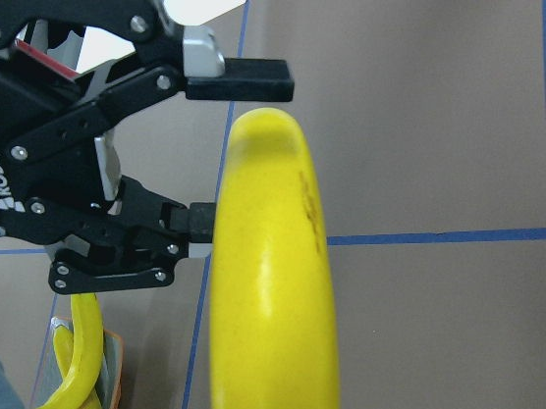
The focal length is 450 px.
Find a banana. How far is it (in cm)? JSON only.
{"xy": [274, 360], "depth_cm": 12.9}
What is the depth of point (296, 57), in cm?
61.8
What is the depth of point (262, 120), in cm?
18.0
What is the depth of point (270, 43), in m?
0.658
